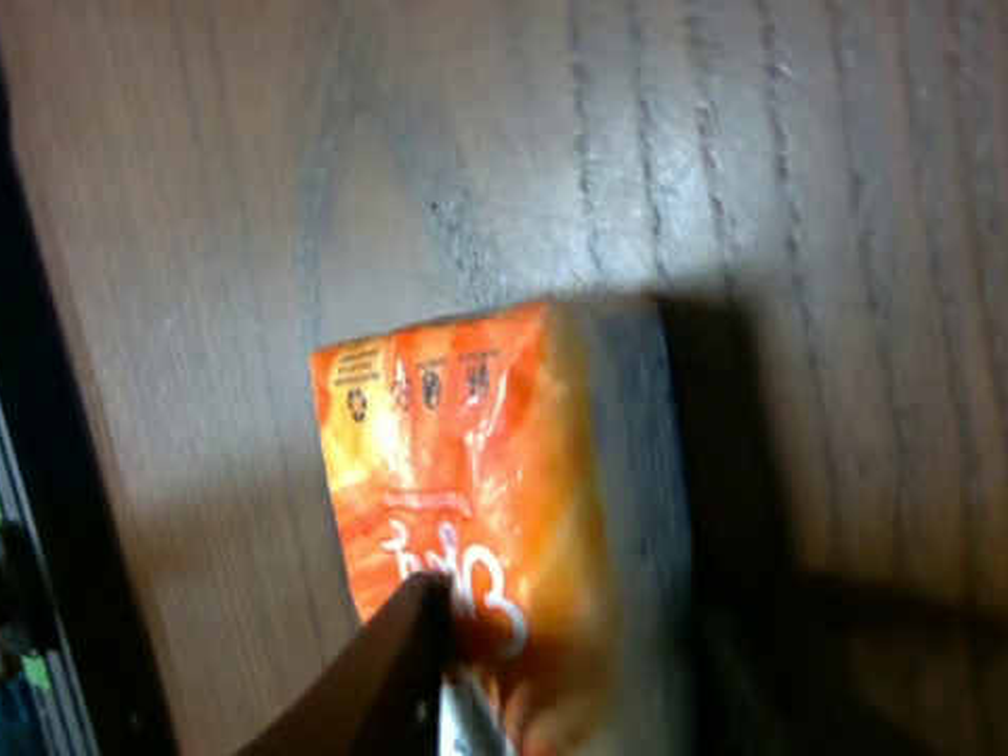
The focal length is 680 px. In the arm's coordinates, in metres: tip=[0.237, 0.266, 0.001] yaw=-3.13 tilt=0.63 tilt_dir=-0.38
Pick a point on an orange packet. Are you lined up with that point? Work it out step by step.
Orange packet: pixel (484, 484)
Where the gripper would land if it went straight down: (548, 625)
Error right in the image ≈ 0.002 m
Error up in the image ≈ 0.027 m
Image right, in the arm's axes = (cos(yaw), sin(yaw)) = (cos(-3.13), sin(-3.13)) = (-1.000, -0.012)
Image up, in the arm's axes = (-sin(yaw), cos(yaw)) = (0.012, -1.000)
Move = error right × image right + error up × image up = 0.002 × (-1.000, -0.012) + 0.027 × (0.012, -1.000) = (-0.002, -0.027) m
New position = tip + move = (0.237, 0.266) + (-0.002, -0.027) = (0.235, 0.239) m
Distance to move = √((-0.002)² + (-0.027)²) = 0.027 m
Lined up (within 0.02 m)? 0.027 ≥ 0.02, so no
